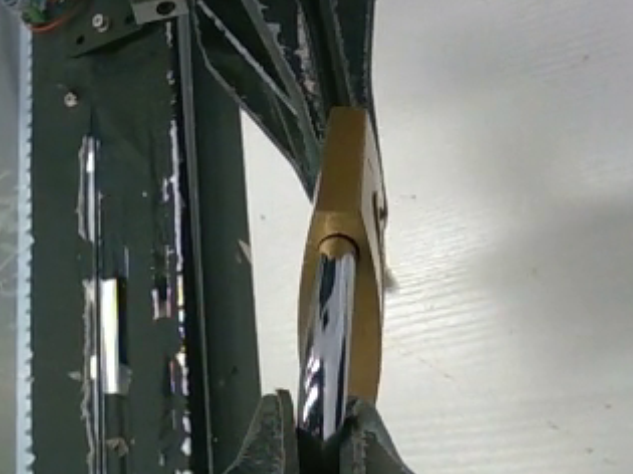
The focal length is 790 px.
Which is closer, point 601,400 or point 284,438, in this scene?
point 284,438

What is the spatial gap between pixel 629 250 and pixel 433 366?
0.104 m

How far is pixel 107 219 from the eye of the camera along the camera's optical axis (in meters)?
0.490

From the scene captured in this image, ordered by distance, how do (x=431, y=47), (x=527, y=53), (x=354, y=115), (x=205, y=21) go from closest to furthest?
(x=354, y=115)
(x=205, y=21)
(x=527, y=53)
(x=431, y=47)

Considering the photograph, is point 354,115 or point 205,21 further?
point 205,21

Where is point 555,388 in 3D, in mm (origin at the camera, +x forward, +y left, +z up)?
(344, -107, -68)

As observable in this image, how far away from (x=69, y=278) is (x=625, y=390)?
1.081 ft

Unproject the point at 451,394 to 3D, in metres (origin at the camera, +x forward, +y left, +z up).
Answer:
(0.365, -0.064, -0.075)

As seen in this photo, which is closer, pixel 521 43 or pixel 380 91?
pixel 521 43

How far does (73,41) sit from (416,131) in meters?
0.257

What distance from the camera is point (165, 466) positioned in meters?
0.423

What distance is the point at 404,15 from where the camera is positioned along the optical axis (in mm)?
435

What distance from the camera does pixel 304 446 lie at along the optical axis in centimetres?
11.3

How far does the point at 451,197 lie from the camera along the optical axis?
15.49 inches

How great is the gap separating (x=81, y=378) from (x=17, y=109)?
0.203 m

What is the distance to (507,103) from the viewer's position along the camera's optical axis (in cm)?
39.4

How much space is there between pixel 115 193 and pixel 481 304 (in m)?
0.242

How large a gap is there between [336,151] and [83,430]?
1.129 ft

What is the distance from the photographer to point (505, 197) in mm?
380

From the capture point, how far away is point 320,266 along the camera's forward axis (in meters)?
0.143

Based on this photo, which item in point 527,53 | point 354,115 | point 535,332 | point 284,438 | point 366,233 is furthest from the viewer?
point 527,53

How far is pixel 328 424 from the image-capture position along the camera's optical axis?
4.68 inches

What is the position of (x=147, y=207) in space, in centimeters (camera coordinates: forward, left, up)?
(47.8, 10.1, 1.6)
